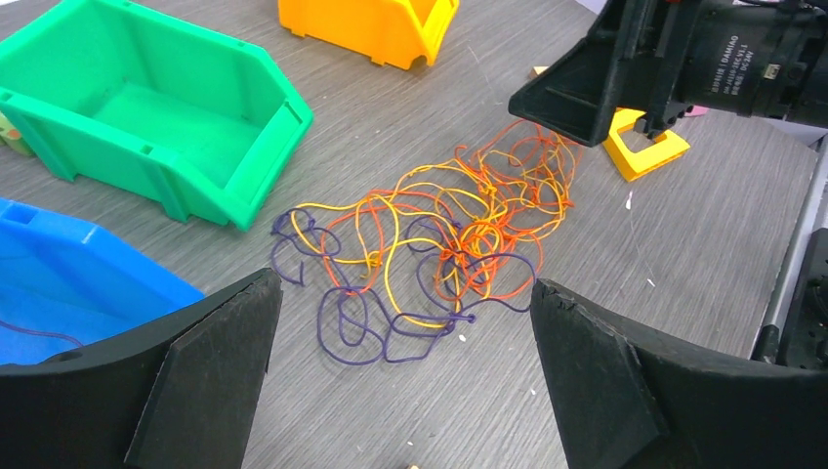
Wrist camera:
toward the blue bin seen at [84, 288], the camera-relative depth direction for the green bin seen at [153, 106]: closer
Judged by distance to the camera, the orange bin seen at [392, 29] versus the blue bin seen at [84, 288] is farther.
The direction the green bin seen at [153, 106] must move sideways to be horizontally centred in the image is right.
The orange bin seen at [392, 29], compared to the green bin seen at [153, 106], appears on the right side in the image.
